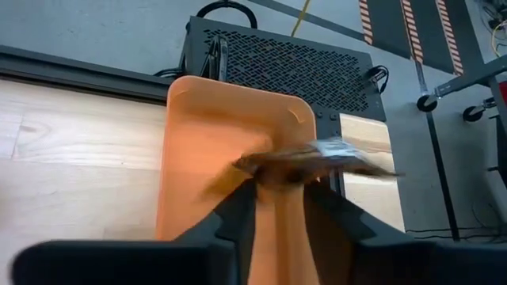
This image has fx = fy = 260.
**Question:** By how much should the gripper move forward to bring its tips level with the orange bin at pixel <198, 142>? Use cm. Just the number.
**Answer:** 13.5

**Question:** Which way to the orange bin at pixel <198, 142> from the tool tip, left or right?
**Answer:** left

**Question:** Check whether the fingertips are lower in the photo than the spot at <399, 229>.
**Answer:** no

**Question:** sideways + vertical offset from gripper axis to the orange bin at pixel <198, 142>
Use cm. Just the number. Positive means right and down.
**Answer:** [-6.5, 3.0]

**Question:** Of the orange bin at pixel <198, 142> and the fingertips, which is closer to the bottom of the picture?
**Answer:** the fingertips

